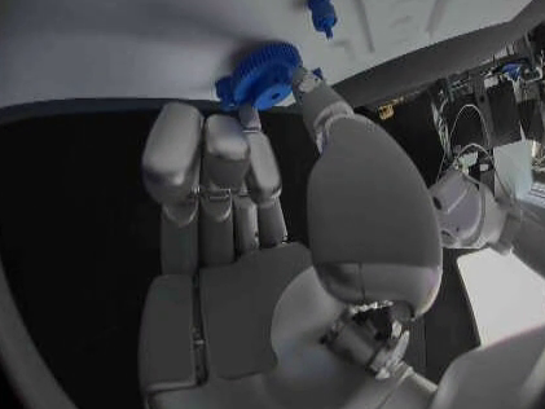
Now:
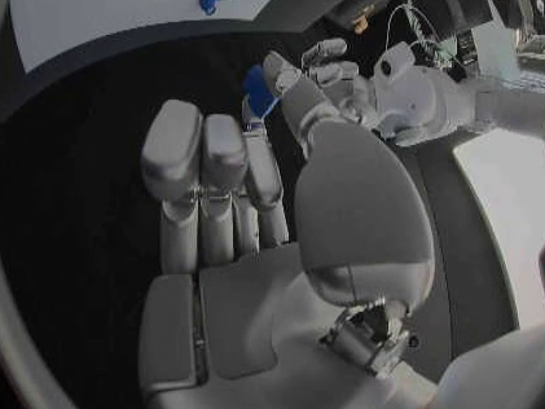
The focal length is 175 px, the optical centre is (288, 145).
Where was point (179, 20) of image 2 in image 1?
[185, 95]
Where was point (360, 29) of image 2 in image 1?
[385, 115]
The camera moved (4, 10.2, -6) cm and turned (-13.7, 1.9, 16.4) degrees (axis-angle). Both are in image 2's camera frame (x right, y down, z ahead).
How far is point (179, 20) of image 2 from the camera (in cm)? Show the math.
Match in image 1: (185, 95)
Lens distortion: too large to triangulate
Estimated depth ≈ 20.0 cm
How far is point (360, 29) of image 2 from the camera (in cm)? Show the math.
Match in image 1: (385, 115)
Lens distortion: too large to triangulate
Estimated depth ≈ 173.6 cm
